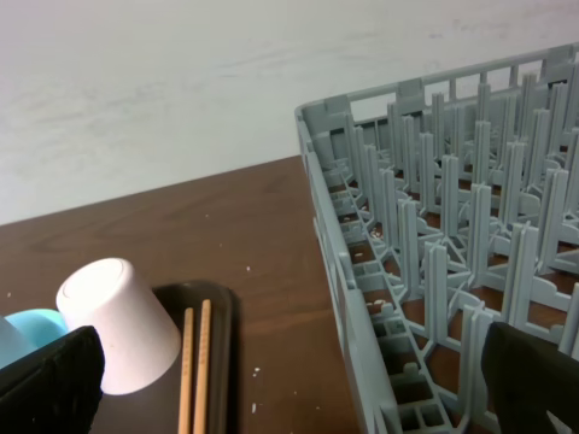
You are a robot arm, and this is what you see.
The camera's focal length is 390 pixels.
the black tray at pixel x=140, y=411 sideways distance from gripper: Left by 10.3 cm.
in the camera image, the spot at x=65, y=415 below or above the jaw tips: Below.
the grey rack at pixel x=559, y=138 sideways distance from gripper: Right by 27.3 cm.
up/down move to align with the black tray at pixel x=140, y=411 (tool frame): Down by 17.2 cm.
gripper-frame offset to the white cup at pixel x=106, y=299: Left by 12.2 cm, then down by 9.2 cm, then forward by 14.6 cm.
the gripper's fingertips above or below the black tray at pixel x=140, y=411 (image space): Above.
